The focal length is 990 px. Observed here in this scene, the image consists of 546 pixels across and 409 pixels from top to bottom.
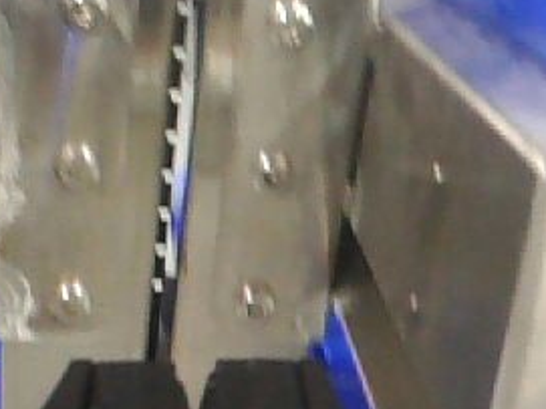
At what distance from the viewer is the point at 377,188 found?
1.022 ft

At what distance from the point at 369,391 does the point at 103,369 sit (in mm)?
218

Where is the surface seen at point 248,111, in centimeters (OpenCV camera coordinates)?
(-0.7, -2.9, 31.0)

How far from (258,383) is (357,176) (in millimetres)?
232

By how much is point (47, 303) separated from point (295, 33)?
12.8 centimetres

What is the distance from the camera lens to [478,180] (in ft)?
0.733

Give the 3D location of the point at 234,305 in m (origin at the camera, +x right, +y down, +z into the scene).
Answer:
(-0.014, 0.035, 0.353)

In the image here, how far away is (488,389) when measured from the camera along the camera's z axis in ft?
0.680

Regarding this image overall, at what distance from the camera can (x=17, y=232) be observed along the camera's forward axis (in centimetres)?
32.5

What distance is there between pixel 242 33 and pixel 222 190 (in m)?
0.056

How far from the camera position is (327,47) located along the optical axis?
305 millimetres

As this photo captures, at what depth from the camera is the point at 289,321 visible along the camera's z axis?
0.361 meters

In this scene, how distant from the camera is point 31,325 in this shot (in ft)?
1.140

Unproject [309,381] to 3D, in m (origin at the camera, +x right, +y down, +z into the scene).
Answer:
(0.004, 0.019, 0.108)

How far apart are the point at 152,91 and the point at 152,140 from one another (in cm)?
1.8

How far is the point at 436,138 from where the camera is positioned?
26.1cm

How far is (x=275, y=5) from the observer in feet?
0.951

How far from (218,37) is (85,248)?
86 mm
